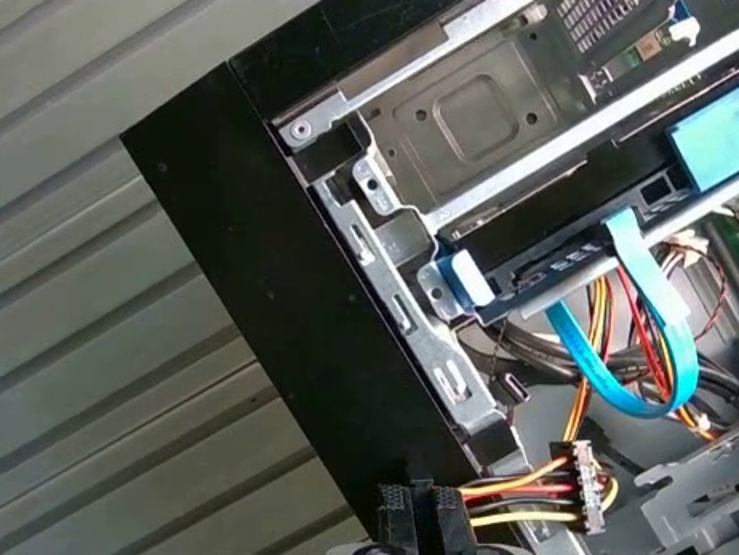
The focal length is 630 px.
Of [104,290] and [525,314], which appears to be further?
[104,290]

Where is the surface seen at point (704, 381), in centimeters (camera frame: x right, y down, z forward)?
(15.4, 4.8, 28.5)

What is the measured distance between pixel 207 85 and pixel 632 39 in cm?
17.3

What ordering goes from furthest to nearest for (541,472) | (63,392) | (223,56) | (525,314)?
(63,392), (223,56), (525,314), (541,472)

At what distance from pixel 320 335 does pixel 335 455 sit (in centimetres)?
3.3

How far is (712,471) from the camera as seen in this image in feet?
0.915

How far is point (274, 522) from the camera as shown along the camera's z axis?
14.13 inches

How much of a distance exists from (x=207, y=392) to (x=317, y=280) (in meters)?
0.212

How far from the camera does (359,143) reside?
0.542 feet

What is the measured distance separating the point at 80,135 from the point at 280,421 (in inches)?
7.44

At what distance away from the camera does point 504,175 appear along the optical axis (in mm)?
178

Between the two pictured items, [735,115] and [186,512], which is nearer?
[735,115]

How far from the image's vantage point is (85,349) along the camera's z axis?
0.354 metres

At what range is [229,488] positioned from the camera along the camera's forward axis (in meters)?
0.358

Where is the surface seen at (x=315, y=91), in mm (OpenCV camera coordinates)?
(-14, -48, 162)

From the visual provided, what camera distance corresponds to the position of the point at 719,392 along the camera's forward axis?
283mm

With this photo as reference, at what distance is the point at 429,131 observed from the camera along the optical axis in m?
0.325

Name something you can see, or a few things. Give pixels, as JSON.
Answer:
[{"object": "red-yellow-black power cable plug", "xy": [581, 485]}]
